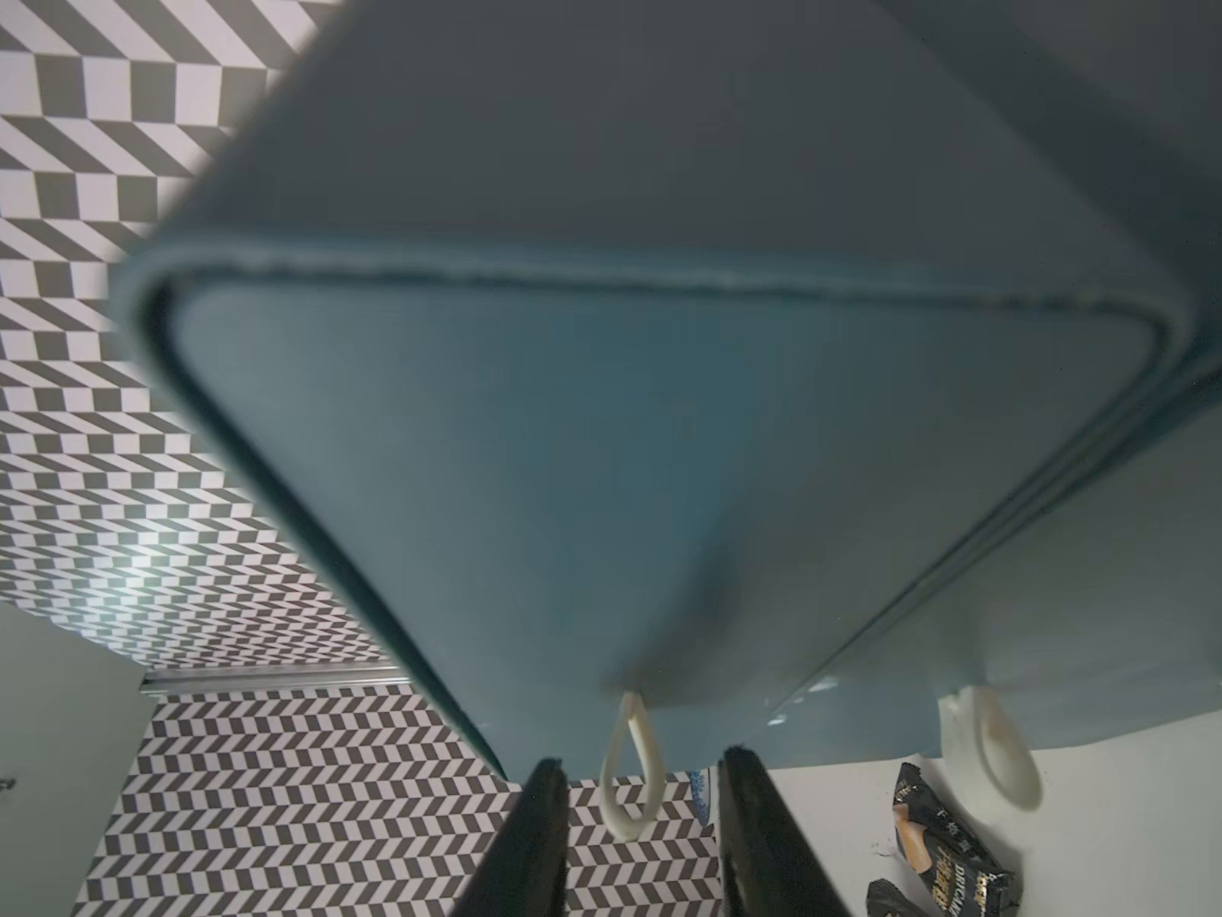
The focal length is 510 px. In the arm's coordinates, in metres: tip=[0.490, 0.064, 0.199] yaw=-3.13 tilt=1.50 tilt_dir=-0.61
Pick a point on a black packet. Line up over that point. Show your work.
Black packet: pixel (932, 832)
Where the gripper would land: (644, 771)
Error right in the image ≈ -0.165 m (measured parallel to the ground, though from here the point appears right of the landing spot)
Error up in the image ≈ -0.089 m
Image right, in the arm's axes = (cos(yaw), sin(yaw)) = (cos(-3.13), sin(-3.13)) = (-1.000, -0.012)
Image up, in the arm's axes = (-sin(yaw), cos(yaw)) = (0.012, -1.000)
Move = error right × image right + error up × image up = -0.165 × (-1.000, -0.012) + (-0.089) × (0.012, -1.000) = (0.164, 0.091) m
New position = tip + move = (0.490, 0.064) + (0.164, 0.091) = (0.654, 0.155) m
Distance to move = √(0.164² + 0.091²) = 0.188 m
Lined up already (within 0.02 m)? 0.188 ≥ 0.02, so no
